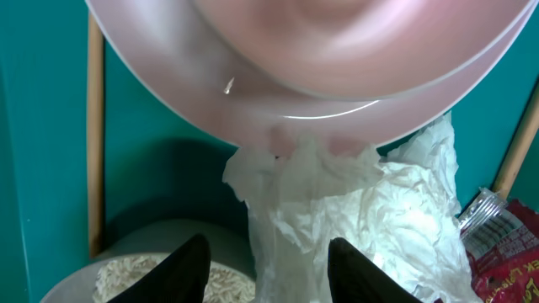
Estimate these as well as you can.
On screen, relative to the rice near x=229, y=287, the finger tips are higher.
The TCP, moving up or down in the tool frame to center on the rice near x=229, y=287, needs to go 0.063 m down.
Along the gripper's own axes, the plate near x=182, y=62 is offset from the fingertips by 0.038 m left, 0.055 m up and 0.055 m forward.
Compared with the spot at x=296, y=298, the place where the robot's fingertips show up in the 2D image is higher.
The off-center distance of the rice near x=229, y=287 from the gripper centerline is 0.022 m left.
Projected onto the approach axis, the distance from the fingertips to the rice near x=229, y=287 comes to 0.033 m.
